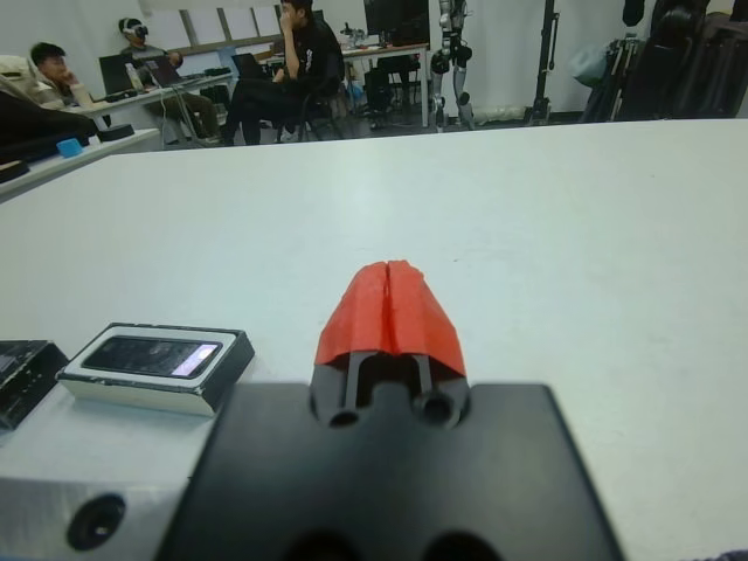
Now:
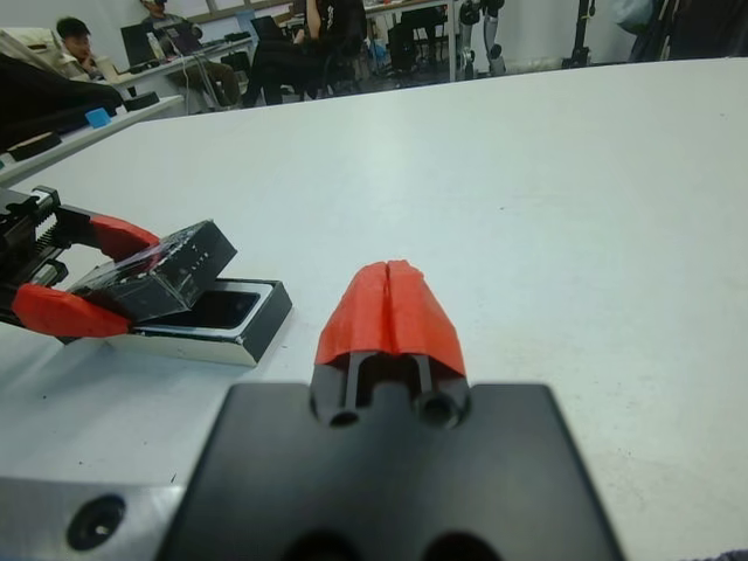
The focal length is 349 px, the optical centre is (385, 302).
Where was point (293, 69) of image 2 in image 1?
[272, 105]
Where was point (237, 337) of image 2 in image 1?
[197, 387]
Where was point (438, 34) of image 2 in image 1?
[412, 79]
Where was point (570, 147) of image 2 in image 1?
[520, 203]
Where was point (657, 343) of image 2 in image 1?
[583, 393]
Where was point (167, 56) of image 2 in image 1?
[145, 87]
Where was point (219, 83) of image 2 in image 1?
[197, 114]
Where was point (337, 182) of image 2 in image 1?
[306, 227]
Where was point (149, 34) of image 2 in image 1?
[127, 65]
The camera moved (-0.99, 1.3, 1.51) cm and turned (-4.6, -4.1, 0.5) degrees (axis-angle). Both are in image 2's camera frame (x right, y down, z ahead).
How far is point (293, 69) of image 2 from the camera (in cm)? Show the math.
Same point in image 1: (272, 105)
Lens distortion: small
With the camera's turn undone = (272, 105) rotated by (4.6, 4.1, -0.5) degrees = (292, 72)
Shift in y = 72 − 69 = 3 px, too small to triangulate
Depth ≈ 221.0 cm
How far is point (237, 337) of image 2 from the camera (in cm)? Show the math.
Same point in image 1: (197, 387)
Lens distortion: small
With the camera's turn undone = (197, 387) rotated by (4.6, 4.1, -0.5) degrees = (231, 357)
Shift in y = 357 − 337 = 20 px
Pixels from centre = 357 − 302 = 55 px
Depth = (focal length × move down − pixels from centre × move ahead) / shift = (349 × 1.3 − 55 × 1.51) / 20 = (453.7 − 83.05) / 20 = 370.65 / 20 = 18.5 cm
